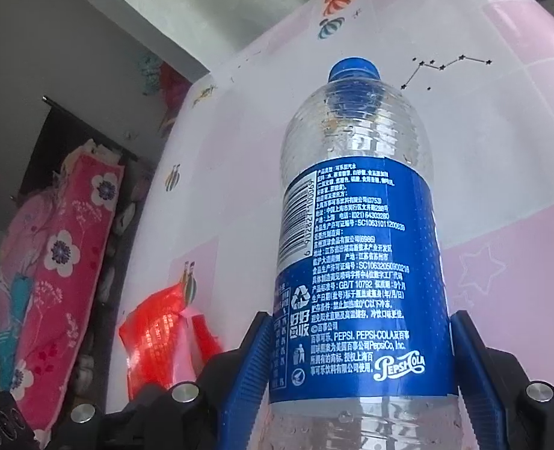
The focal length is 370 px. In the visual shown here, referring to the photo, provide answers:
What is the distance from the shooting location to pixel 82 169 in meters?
2.165

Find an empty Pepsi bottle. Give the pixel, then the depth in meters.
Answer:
(362, 268), 0.104 meters

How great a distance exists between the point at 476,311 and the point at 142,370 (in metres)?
0.213

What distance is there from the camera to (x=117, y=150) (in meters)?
2.370

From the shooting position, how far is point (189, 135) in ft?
1.991

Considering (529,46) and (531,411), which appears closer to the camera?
(531,411)

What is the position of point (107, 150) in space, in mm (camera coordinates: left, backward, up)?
(1181, -2315, 494)

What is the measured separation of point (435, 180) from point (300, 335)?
0.150 meters

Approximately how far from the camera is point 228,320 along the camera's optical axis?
298 millimetres

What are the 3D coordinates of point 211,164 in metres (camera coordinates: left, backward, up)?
(0.086, -0.469, 0.077)

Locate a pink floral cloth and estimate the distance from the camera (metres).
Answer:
(55,268), 1.852 metres

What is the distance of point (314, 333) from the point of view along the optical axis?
0.100 metres

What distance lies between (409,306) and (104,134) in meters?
2.619

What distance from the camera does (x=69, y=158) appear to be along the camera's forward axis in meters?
2.351

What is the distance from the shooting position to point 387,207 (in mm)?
114

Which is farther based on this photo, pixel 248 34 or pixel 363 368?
pixel 248 34

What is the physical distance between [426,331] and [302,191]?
63mm

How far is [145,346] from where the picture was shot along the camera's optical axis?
0.239 m
